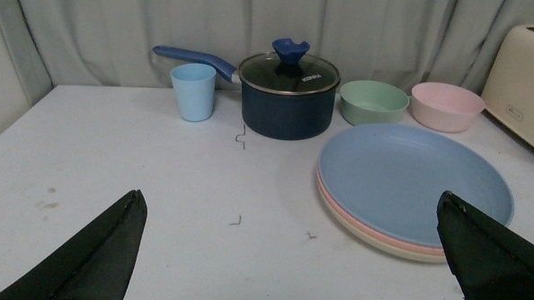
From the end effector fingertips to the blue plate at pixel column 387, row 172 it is 44.0 cm.
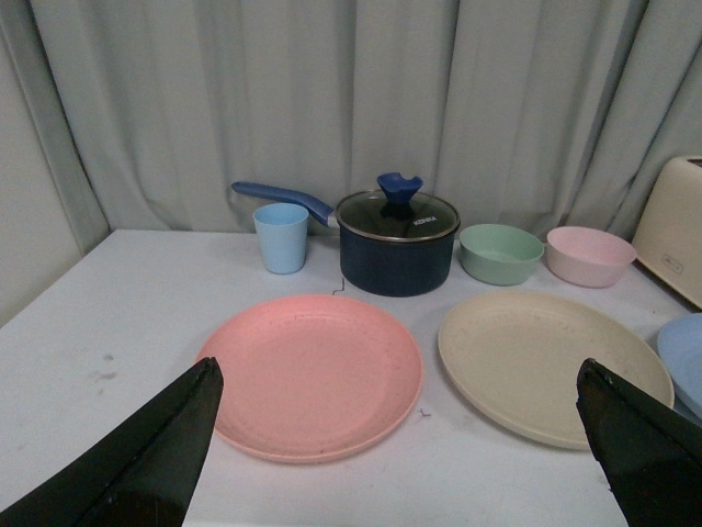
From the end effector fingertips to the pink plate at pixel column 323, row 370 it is 36.8 cm.
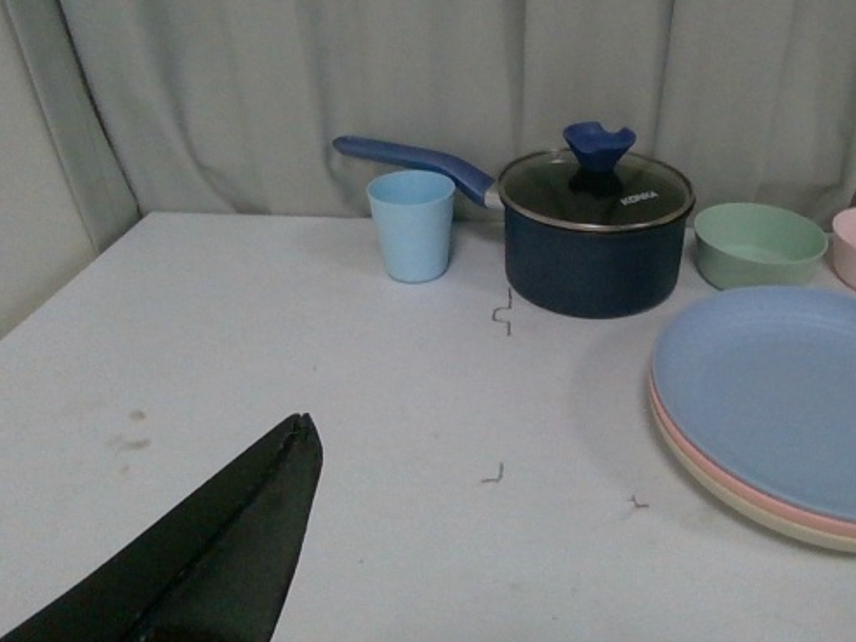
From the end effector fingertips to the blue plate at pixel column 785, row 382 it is 43.7 cm.
